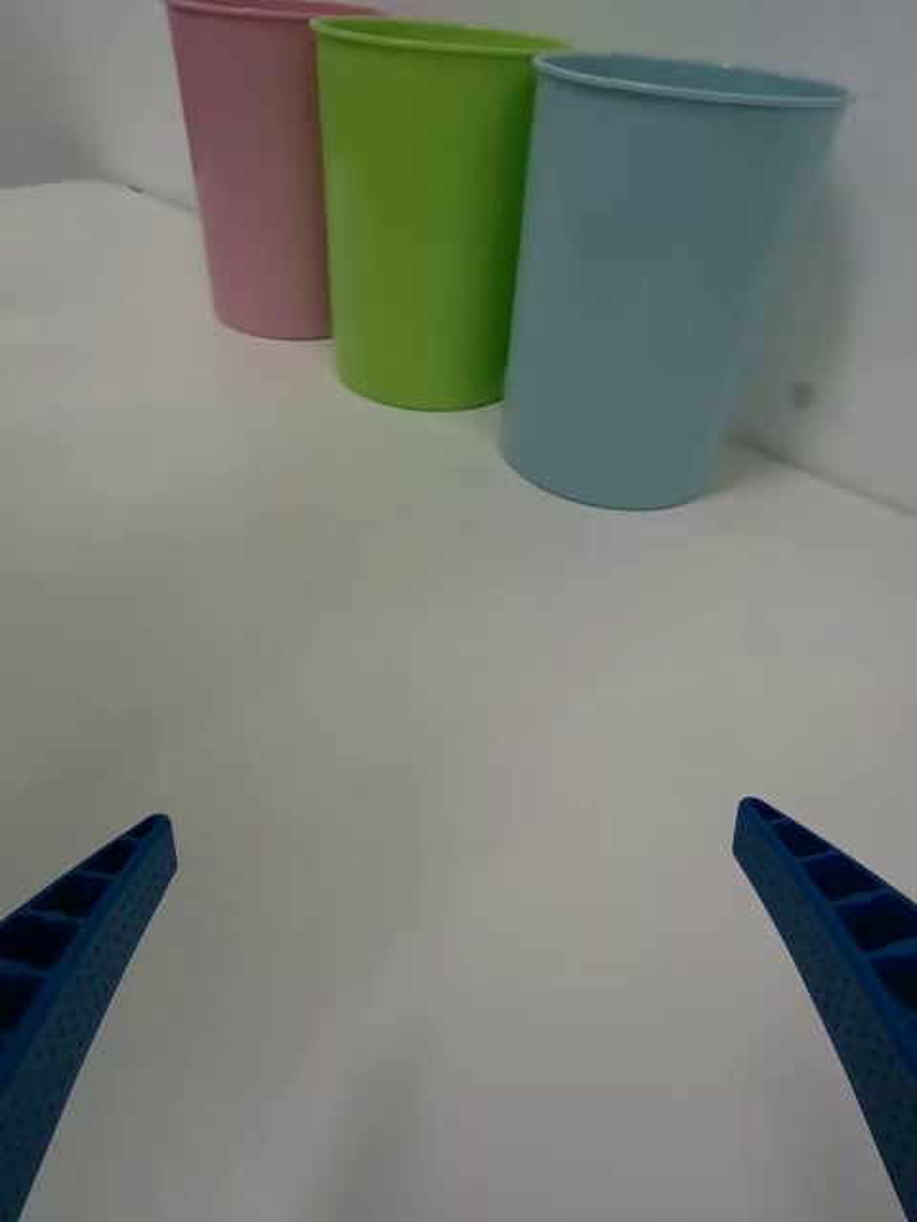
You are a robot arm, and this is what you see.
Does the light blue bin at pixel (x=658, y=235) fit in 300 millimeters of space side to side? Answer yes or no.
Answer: Yes
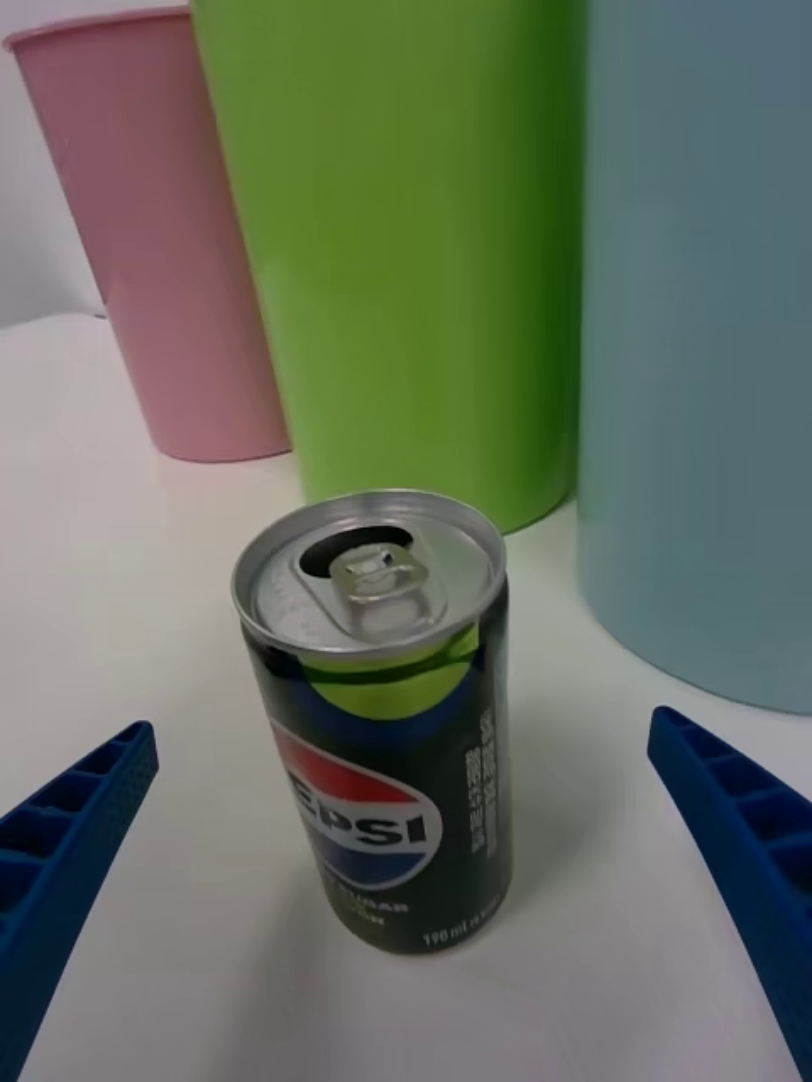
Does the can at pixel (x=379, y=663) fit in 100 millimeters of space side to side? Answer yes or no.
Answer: Yes
